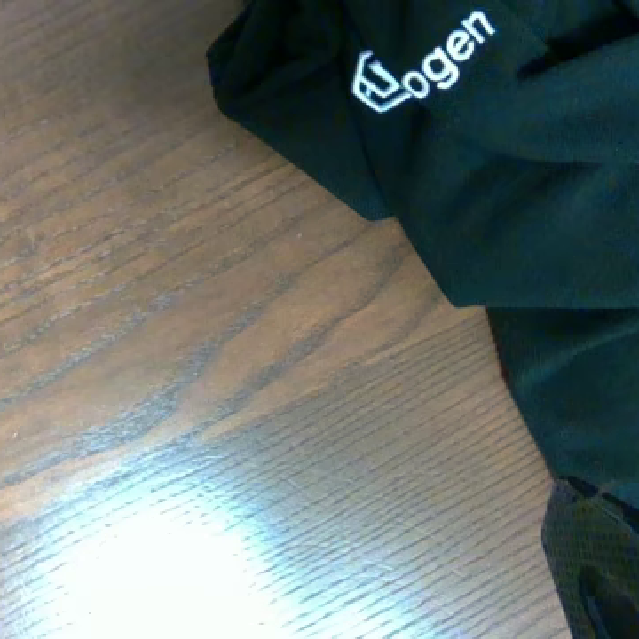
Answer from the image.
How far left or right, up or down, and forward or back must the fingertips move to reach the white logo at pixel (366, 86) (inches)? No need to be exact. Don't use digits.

right: one inch, up: two inches and forward: six inches

